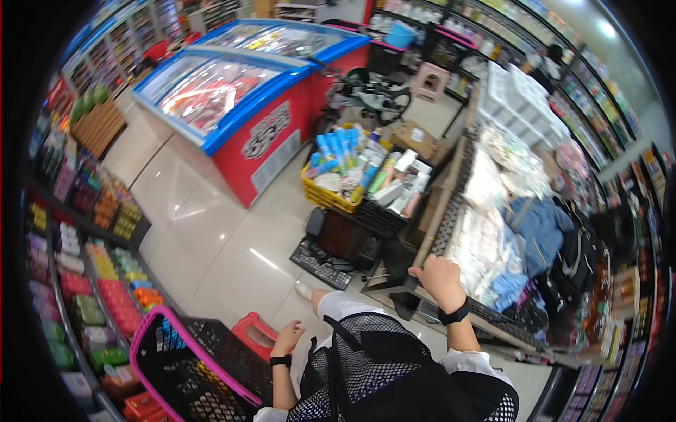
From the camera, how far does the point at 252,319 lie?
111.8 centimetres

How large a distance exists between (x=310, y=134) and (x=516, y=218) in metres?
1.45

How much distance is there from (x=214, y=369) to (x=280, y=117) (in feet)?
4.17

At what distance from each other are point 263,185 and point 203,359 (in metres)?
1.21

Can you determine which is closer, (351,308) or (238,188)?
(351,308)

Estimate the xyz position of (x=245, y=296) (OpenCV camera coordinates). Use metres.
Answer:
(-0.861, 0.632, 1.520)

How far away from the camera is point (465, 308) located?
0.31m

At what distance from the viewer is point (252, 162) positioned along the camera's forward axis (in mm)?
1163

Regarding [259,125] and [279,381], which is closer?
[279,381]

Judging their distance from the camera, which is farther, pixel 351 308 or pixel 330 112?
pixel 330 112

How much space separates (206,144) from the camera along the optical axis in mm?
793

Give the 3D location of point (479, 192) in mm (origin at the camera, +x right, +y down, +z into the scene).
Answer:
(398, -79, 586)

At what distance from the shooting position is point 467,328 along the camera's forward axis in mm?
310

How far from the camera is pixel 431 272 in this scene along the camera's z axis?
36.6 centimetres

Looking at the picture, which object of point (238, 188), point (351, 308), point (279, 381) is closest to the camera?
point (279, 381)

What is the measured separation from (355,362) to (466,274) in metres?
0.37

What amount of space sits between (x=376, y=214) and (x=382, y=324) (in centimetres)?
75.7

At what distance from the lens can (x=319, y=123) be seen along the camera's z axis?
136.7cm

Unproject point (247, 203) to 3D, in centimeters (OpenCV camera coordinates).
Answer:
(-70.6, -10.2, 134.8)

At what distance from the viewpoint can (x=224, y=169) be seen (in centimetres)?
98.3

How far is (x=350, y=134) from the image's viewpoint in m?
1.28

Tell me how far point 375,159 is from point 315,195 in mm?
466

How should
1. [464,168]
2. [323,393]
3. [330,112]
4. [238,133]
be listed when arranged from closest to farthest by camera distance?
1. [323,393]
2. [464,168]
3. [238,133]
4. [330,112]
